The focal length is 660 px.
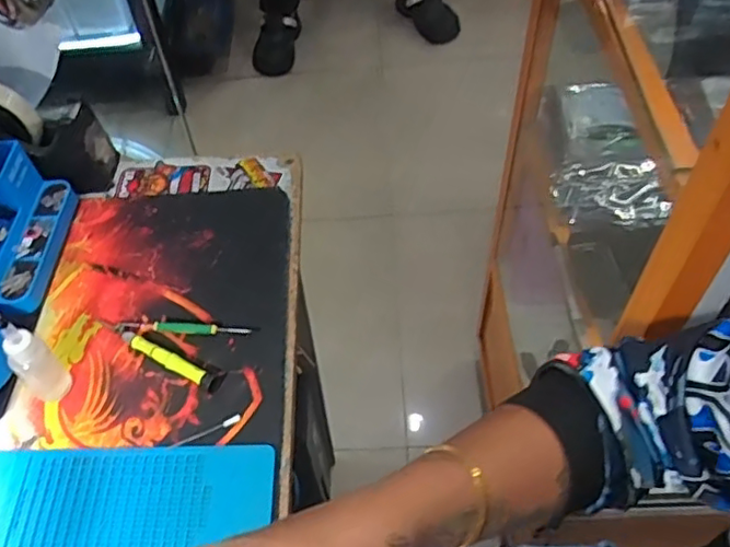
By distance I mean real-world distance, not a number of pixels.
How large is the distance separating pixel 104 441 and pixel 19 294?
164 millimetres

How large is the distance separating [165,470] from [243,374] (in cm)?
9.7

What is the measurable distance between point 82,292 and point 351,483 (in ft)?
2.418

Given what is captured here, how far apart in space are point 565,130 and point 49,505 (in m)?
0.669

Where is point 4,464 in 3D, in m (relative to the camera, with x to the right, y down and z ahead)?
(-0.277, 0.147, 0.488)

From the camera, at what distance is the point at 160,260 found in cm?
60.7

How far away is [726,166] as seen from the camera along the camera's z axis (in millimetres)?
400

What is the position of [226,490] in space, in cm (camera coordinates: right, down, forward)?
(-10.1, 15.8, 46.8)

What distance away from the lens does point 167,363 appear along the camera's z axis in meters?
0.535

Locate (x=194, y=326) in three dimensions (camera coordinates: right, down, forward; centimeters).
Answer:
(-14.5, 4.5, 55.4)

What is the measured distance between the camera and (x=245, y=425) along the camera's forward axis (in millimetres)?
502

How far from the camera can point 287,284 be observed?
591mm

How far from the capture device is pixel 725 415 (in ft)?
1.140

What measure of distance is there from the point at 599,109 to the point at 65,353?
645 millimetres

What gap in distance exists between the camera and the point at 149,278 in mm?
597

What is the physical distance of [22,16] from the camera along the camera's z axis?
0.597 metres

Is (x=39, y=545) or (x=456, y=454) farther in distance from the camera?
(x=39, y=545)

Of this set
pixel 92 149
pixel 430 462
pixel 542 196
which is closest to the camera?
pixel 430 462

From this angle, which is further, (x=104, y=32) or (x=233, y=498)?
(x=104, y=32)

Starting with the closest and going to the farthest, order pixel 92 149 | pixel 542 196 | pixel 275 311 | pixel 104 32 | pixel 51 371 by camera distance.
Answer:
pixel 51 371 < pixel 275 311 < pixel 92 149 < pixel 542 196 < pixel 104 32

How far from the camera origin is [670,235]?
476mm

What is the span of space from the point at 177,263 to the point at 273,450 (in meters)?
0.213

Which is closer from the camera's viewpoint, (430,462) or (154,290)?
(430,462)
